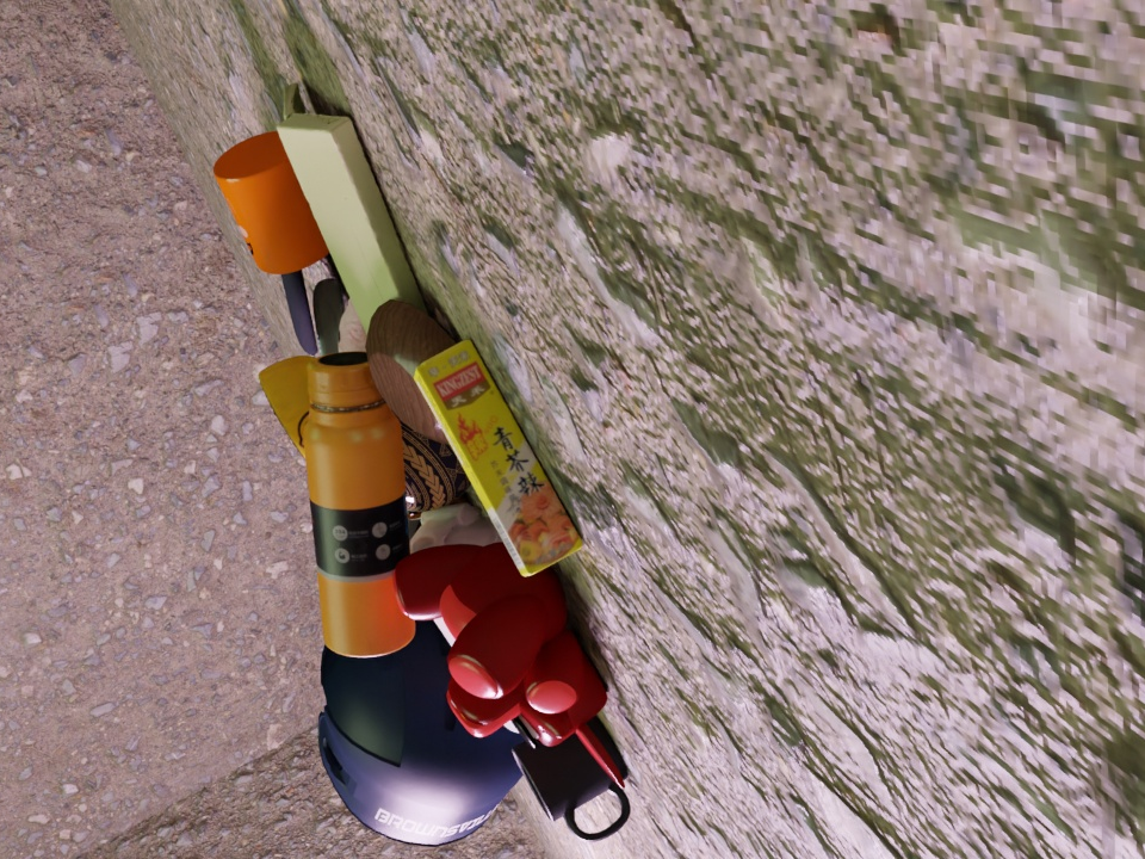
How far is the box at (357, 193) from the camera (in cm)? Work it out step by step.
Edges: (296, 85), (389, 301)
Physical span across the view ~ 16.8 cm
Span in the image = sqrt((389 - 296)**2 + (301 - 85)**2) = 235 px
Focal length ~ 1090 px
Depth = focal length * physical span / span in the image = 1090 * 16.8 / 235 = 77.9 cm
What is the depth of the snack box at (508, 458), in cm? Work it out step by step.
Edges: (437, 354), (555, 563)
Physical span across the view ~ 15.0 cm
Span in the image = sqrt((555 - 437)**2 + (563 - 354)**2) = 240 px
Depth = focal length * physical span / span in the image = 1090 * 15.0 / 240 = 68.1 cm
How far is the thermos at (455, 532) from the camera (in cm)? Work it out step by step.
Edges: (489, 519), (437, 628)
Physical span across the view ~ 10.7 cm
Span in the image = sqrt((489 - 437)**2 + (628 - 519)**2) = 121 px
Depth = focal length * physical span / span in the image = 1090 * 10.7 / 121 = 96.4 cm
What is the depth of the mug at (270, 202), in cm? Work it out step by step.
Edges: (241, 141), (297, 272)
Physical span across the view ~ 12.4 cm
Span in the image = sqrt((297 - 241)**2 + (272 - 141)**2) = 142 px
Depth = focal length * physical span / span in the image = 1090 * 12.4 / 142 = 95.2 cm
